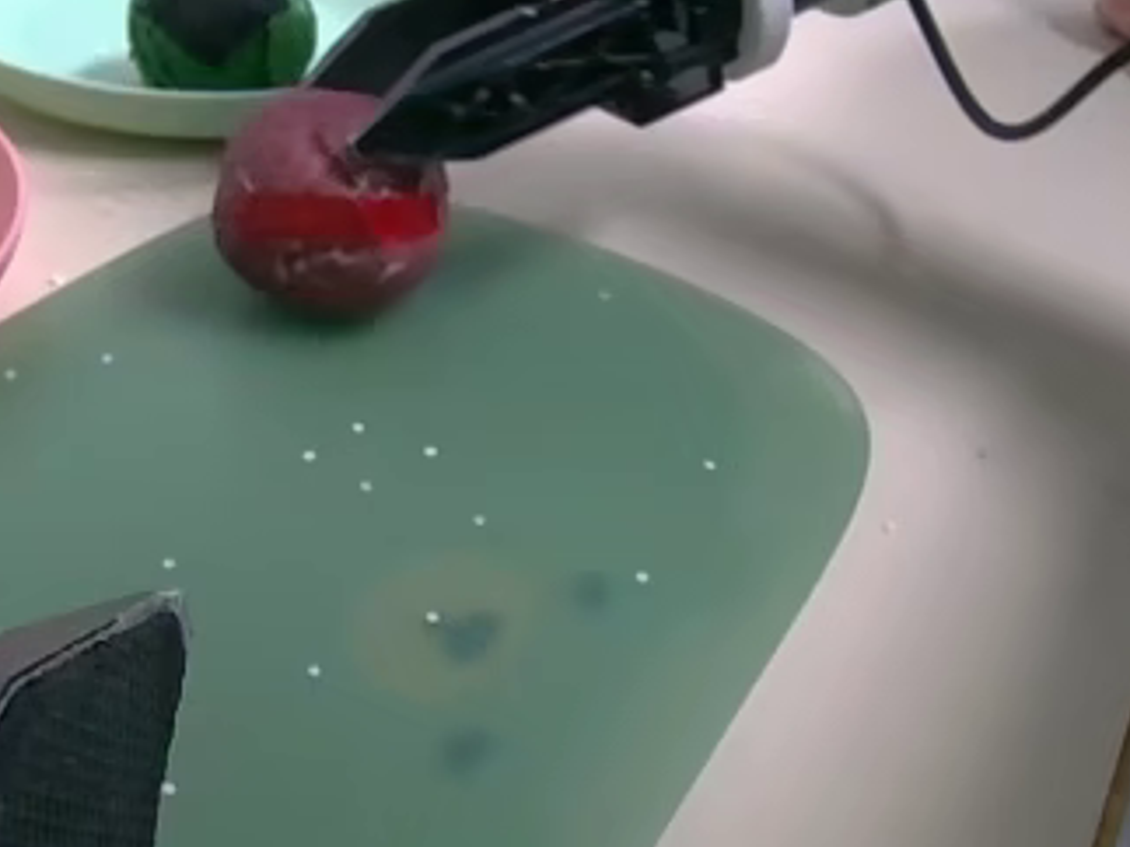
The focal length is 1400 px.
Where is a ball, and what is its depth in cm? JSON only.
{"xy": [327, 211], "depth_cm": 33.1}
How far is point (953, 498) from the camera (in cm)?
34.4
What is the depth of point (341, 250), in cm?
33.6
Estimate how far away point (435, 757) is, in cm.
25.9
